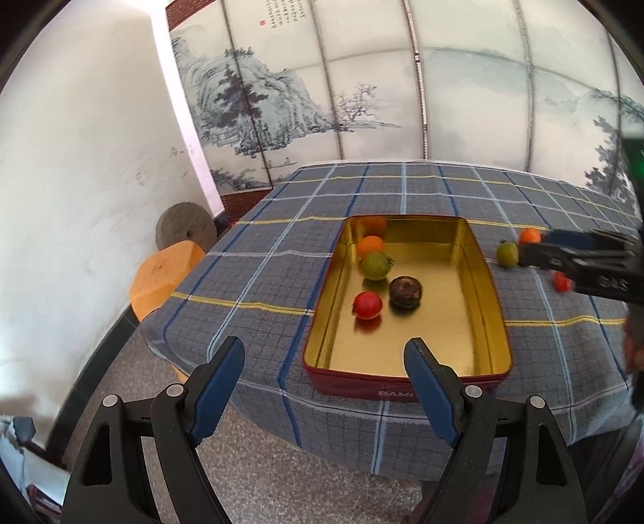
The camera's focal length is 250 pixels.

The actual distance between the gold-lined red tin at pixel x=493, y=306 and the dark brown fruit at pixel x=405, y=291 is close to 3.8 inches.
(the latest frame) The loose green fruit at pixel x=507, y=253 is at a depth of 10.3 inches.
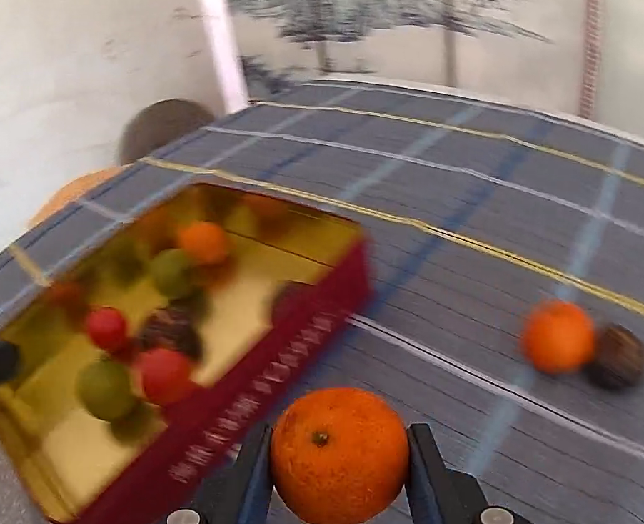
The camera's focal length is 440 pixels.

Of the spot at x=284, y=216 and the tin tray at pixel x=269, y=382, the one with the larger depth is the spot at x=284, y=216.
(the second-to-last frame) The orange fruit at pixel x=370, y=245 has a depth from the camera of 12.5 inches.
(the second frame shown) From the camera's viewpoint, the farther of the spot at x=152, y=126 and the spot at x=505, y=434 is the spot at x=152, y=126.
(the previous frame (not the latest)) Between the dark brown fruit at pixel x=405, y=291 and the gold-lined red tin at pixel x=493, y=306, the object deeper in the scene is the dark brown fruit.
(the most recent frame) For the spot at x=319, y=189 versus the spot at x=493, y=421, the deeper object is the spot at x=319, y=189.
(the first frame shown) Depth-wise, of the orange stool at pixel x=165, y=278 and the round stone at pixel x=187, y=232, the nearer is the orange stool.
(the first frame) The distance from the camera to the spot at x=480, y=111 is 26.9 inches.
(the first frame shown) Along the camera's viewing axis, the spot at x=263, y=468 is 23.9 inches out.
